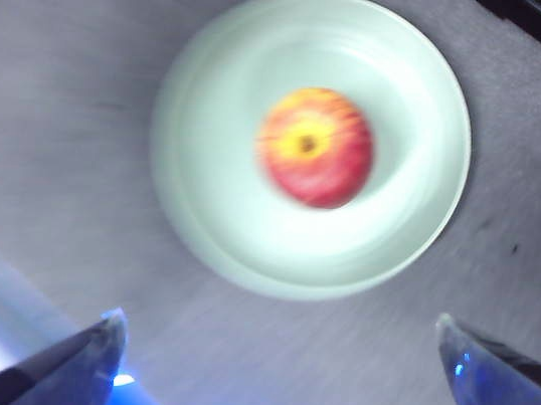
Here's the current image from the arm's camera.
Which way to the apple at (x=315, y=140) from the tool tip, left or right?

right

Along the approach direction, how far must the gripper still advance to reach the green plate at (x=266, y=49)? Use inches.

about 8.9 inches

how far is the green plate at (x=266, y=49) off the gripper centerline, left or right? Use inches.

left by 0.5 inches

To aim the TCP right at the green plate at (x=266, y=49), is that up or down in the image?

up

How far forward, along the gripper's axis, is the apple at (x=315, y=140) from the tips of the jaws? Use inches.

about 5.3 inches

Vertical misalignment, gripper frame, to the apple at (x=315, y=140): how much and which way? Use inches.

up by 1.3 inches

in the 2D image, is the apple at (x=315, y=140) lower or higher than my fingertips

higher

